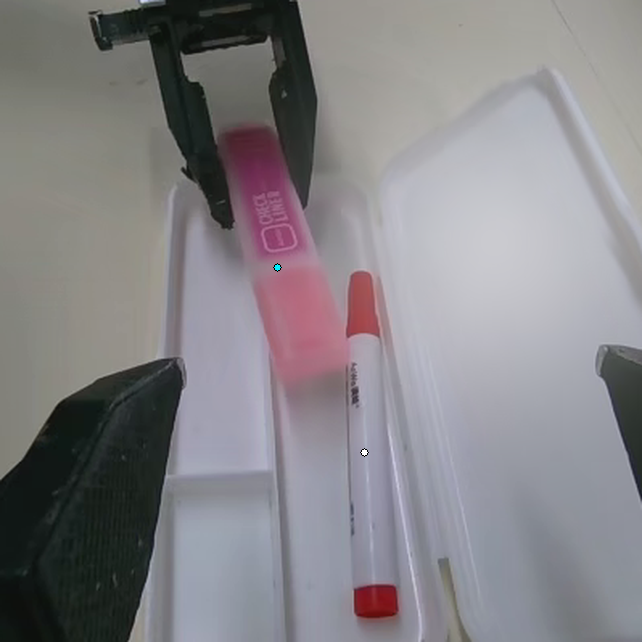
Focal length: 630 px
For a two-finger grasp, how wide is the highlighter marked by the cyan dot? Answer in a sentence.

It's about 0.026 metres across.

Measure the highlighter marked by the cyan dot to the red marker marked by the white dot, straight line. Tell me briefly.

Best guess: 0.073 metres.

